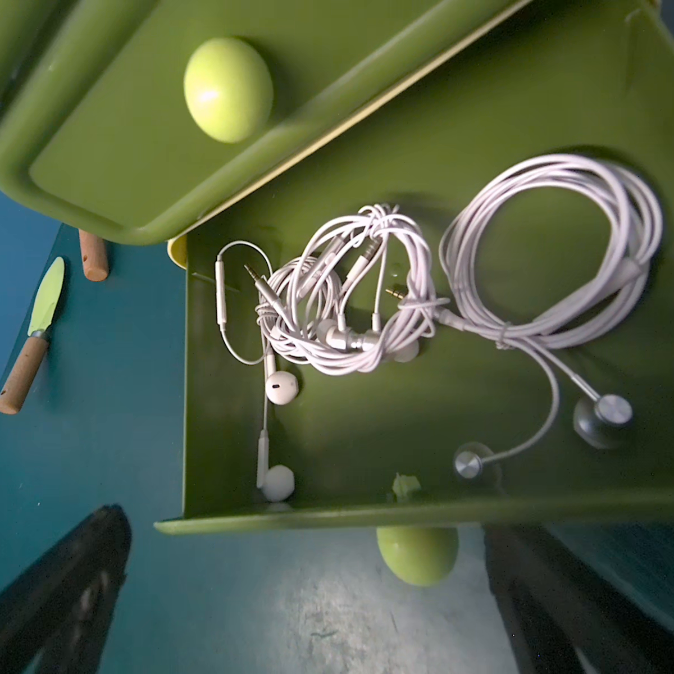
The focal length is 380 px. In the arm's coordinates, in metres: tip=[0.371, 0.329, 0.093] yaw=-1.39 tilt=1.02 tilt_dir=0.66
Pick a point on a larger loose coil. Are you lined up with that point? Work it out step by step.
Larger loose coil: pixel (555, 251)
Where the gripper would land if lowered vertically: (413, 519)
Error right in the picture ≈ 0.068 m
Error up in the picture ≈ 0.080 m
Picture right, in the arm's axes = (cos(yaw), sin(yaw)) = (cos(-1.39), sin(-1.39)) = (0.180, -0.984)
Picture up, in the arm's axes = (-sin(yaw), cos(yaw)) = (0.984, 0.180)
Move = error right × picture right + error up × picture up = 0.068 × (0.180, -0.984) + 0.080 × (0.984, 0.180) = (0.091, -0.053) m
Goal = tip + move = (0.371, 0.329) + (0.091, -0.053) = (0.462, 0.276) m
Length of the move = √(0.091² + (-0.053)²) = 0.105 m
Lined up (within 0.02 m)? 0.105 ≥ 0.02, so no
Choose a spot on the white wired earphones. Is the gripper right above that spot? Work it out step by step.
White wired earphones: pixel (344, 303)
Where the gripper would land if lowered vertically: (413, 519)
Error right in the picture ≈ -0.016 m
Error up in the picture ≈ 0.087 m
Picture right, in the arm's axes = (cos(yaw), sin(yaw)) = (cos(-1.39), sin(-1.39)) = (0.180, -0.984)
Picture up, in the arm's axes = (-sin(yaw), cos(yaw)) = (0.984, 0.180)
Move = error right × picture right + error up × picture up = -0.016 × (0.180, -0.984) + 0.087 × (0.984, 0.180) = (0.083, 0.031) m
Goal = tip + move = (0.371, 0.329) + (0.083, 0.031) = (0.454, 0.360) m
Length of the move = √(0.083² + 0.031²) = 0.089 m
Lined up (within 0.02 m)? 0.089 ≥ 0.02, so no
